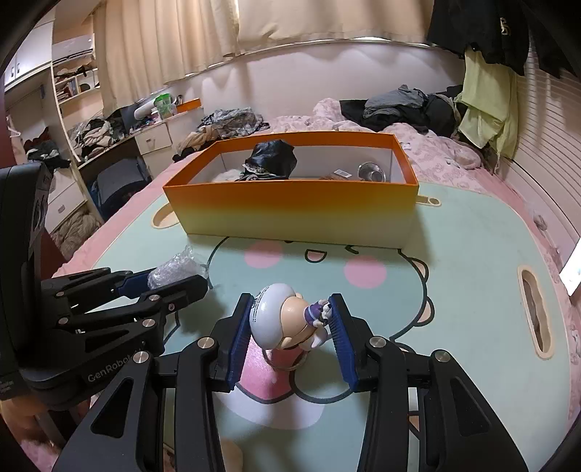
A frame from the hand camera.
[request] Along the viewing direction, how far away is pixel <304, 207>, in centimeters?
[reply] The camera is 17.3 cm from pixel <304, 207>.
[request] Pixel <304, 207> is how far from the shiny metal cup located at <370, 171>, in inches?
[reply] Around 4.9 in.
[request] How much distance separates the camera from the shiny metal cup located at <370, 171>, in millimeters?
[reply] The camera is 245 mm from the shiny metal cup located at <370, 171>.
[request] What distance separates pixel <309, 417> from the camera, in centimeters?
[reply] That's 9.9 cm.
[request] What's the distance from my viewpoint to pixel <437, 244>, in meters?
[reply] Around 0.178 m.
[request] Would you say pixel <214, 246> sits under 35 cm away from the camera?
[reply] yes
